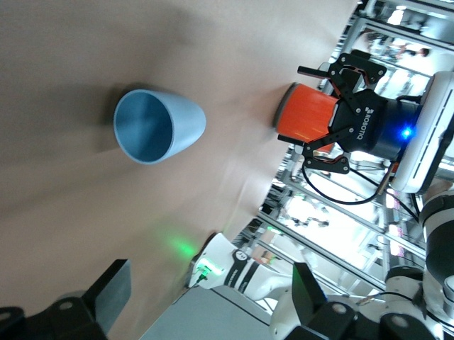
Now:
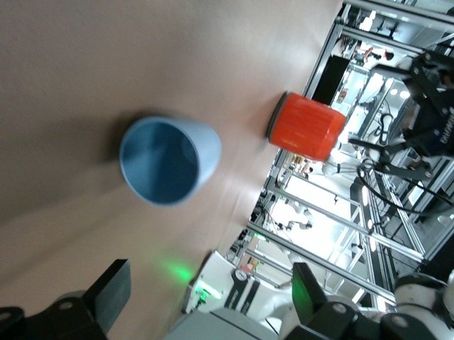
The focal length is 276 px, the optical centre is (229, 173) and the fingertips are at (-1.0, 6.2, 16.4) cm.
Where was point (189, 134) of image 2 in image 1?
[168, 106]
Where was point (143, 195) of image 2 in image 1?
[134, 156]
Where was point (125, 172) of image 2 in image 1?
[118, 135]
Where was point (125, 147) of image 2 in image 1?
[118, 113]
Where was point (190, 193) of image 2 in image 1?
[165, 157]
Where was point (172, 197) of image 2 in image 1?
[151, 159]
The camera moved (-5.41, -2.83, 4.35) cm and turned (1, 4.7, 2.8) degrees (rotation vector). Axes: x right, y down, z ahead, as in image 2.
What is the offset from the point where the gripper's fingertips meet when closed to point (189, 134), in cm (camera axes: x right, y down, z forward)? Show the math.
Match in image 1: (168, 106)
Lens distortion: small
Without the rotation = (168, 106) rotated by (-1, -4.7, -2.8) degrees = (141, 113)
Disparity in x = 141 - 189 = -48 px
Pixels from centre = 141 - 229 = -88 px
Depth = (focal length * move right - pixels from centre * move ahead) / disparity = (276 * (-5.41) - (-88) * 4.35) / (-48) = (-1493.16 - (-382.8)) / (-48) = -1110.36 / (-48) = 23.1 cm
Right of the camera = (x - centre x) * depth / focal length = (189 - 229) * 23.1 / 276 = -3.3 cm
Down from the camera = (y - centre y) * depth / focal length = (134 - 173) * 23.1 / 276 = -3.3 cm
Offset = (right, down, depth) - fingertips = (-3.3, -3.3, 23.1) - (-1.0, 6.2, 16.4) = (-2.3, -9.5, 6.7) cm
Between the fingers? no
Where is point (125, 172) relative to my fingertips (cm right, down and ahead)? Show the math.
Match in image 1: (118, 135)
Lens distortion: small
Without the rotation = (118, 135) rotated by (-1, -4.7, -2.8) degrees = (89, 145)
Disparity in x = 89 - 125 = -36 px
Pixels from centre = 89 - 229 = -140 px
Depth = (focal length * move right - pixels from centre * move ahead) / disparity = (276 * (-5.41) - (-140) * 4.35) / (-36) = (-1493.16 - (-609)) / (-36) = -884.16 / (-36) = 24.6 cm
Right of the camera = (x - centre x) * depth / focal length = (125 - 229) * 24.6 / 276 = -9.3 cm
Down from the camera = (y - centre y) * depth / focal length = (172 - 173) * 24.6 / 276 = -0.1 cm
Offset = (right, down, depth) - fingertips = (-9.3, -0.1, 24.6) - (-1.0, 6.2, 16.4) = (-8.3, -6.3, 8.2) cm
Between the fingers? no
